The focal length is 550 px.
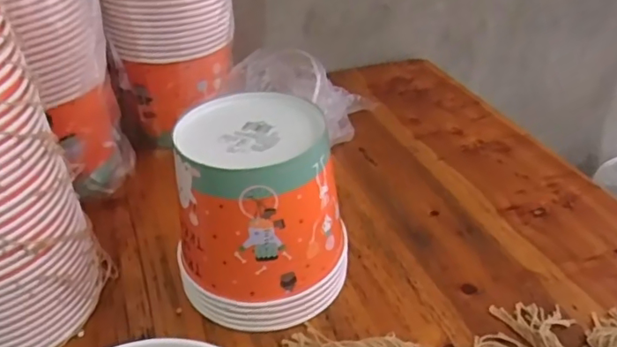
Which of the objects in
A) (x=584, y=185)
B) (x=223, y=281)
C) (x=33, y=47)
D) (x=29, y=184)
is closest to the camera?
(x=29, y=184)

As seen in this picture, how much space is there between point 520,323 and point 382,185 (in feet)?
0.779

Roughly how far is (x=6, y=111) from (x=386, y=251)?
1.219ft

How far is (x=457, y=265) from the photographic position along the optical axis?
559 millimetres

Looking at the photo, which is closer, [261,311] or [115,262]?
[261,311]

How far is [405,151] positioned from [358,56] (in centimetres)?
31.3

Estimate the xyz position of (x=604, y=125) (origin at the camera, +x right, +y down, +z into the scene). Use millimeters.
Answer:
(664, -107, 1248)

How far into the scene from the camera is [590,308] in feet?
1.669

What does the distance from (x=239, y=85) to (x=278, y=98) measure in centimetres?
14.9

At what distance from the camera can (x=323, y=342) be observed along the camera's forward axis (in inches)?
18.35

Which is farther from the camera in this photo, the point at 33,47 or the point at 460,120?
the point at 460,120

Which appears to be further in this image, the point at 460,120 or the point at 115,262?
the point at 460,120

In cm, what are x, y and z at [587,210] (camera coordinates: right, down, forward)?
(31.5, 4.2, 62.5)

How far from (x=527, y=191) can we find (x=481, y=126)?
16.1cm

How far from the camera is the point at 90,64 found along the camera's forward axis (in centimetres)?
57.4

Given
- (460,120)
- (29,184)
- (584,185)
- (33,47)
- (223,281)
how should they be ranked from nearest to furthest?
1. (29,184)
2. (223,281)
3. (33,47)
4. (584,185)
5. (460,120)

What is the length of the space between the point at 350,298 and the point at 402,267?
6.8 cm

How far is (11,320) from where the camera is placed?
0.448 meters

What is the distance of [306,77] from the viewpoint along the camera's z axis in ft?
2.141

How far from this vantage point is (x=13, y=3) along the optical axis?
1.659 feet

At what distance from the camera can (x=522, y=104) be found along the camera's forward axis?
1144mm

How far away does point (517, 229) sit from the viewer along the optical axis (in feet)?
1.984

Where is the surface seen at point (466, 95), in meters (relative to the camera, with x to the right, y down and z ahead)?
(0.248, -0.121, 0.869)
